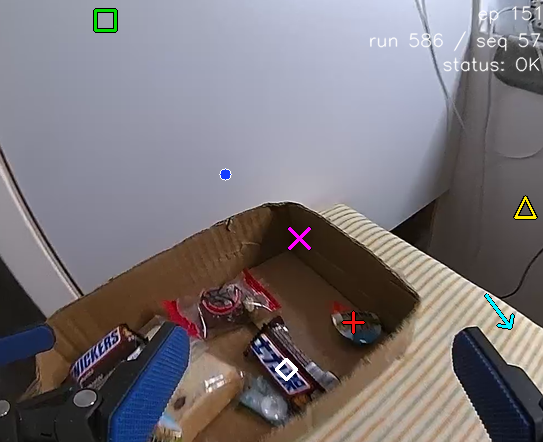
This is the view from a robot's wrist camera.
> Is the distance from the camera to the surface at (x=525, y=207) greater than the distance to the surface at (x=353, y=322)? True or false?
True.
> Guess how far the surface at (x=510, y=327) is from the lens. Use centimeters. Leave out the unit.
22.7
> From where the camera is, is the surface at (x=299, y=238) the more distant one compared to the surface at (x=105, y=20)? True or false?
True.
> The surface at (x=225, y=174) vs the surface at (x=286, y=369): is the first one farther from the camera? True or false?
True.
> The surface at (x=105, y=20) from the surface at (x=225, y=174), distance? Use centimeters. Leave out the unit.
17.8
